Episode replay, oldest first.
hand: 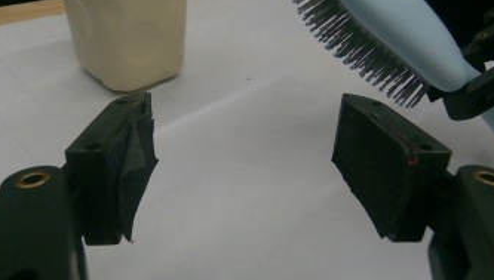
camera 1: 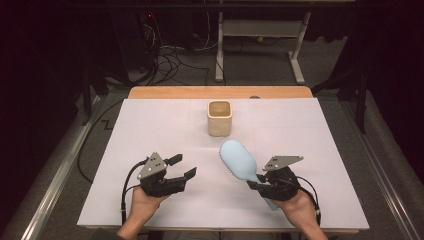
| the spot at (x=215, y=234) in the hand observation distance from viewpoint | 195 millimeters |
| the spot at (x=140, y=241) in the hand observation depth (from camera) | 182 millimeters |
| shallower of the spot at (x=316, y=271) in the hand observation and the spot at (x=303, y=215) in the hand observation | the spot at (x=316, y=271) in the hand observation |
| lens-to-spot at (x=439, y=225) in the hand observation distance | 78 millimeters |
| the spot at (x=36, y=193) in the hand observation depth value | 66 millimeters |
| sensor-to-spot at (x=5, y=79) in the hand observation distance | 269 millimeters |
